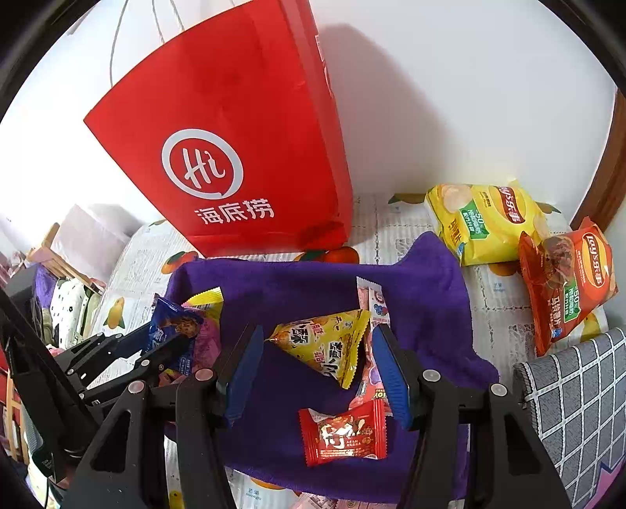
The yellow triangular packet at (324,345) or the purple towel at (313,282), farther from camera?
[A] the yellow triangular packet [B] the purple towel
B
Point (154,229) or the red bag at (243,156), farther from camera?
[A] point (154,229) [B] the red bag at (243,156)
A
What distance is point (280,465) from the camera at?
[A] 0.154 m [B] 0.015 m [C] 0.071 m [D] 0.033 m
A
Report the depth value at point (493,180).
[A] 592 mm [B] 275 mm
B
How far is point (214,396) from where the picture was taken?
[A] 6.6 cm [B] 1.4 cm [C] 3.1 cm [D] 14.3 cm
A
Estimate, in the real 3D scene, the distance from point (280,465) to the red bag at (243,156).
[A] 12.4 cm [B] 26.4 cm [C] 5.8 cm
B
